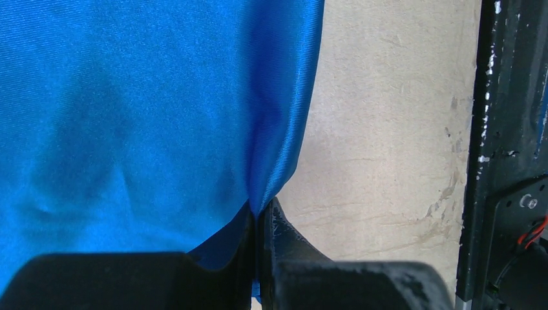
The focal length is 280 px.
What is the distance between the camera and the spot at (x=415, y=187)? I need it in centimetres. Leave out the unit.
20.9
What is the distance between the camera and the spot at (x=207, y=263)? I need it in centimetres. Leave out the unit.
7.0
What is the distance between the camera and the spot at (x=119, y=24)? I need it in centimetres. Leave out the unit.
11.0
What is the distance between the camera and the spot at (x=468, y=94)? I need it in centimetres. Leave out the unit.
19.6
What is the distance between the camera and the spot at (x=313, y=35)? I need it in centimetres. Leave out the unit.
11.9
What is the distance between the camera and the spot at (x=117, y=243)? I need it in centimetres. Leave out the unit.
14.0
